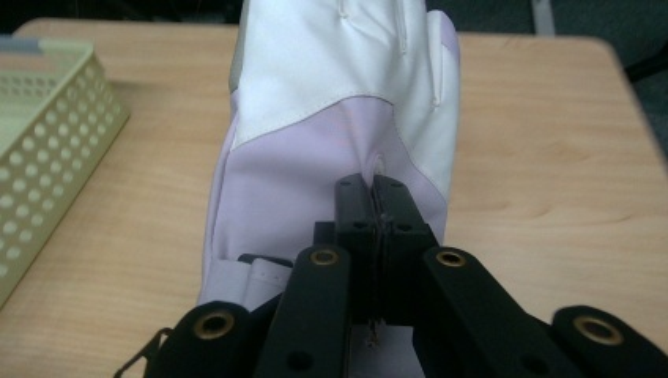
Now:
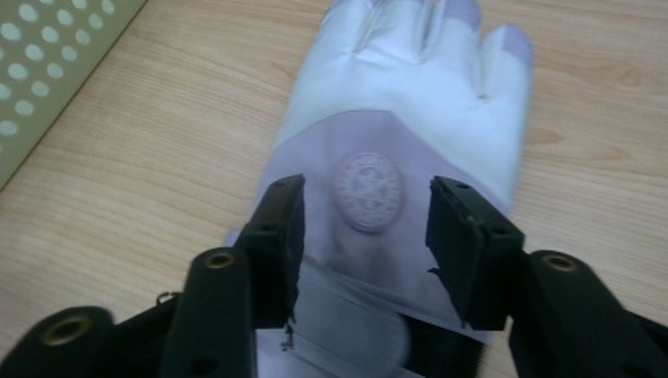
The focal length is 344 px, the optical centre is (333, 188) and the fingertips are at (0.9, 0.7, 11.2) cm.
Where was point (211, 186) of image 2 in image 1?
[172, 269]
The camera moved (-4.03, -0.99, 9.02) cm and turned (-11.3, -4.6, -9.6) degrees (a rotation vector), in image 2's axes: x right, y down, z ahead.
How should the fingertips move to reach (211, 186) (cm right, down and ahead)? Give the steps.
In image 1: (172, 269)
Lens distortion: small, but the shift is too small to rely on once the turn is undone
Depth ≈ 20.5 cm
Right of the camera = (x - centre x) · depth / focal length = (211 - 333) · 20.5 / 344 = -7.3 cm
Down from the camera = (y - centre y) · depth / focal length = (186 - 188) · 20.5 / 344 = -0.1 cm
From the fingertips = (right, down, depth) - fingertips = (-7.3, -0.1, 20.5) - (0.9, 0.7, 11.2) = (-8.2, -0.8, 9.3) cm
Between the fingers? no
